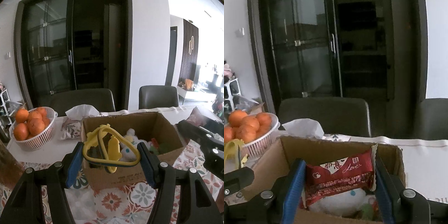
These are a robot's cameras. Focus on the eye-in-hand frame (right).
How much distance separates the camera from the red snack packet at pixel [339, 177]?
about 10.1 centimetres

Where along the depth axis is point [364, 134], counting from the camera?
about 58.3 centimetres

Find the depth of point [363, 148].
about 28.5 centimetres

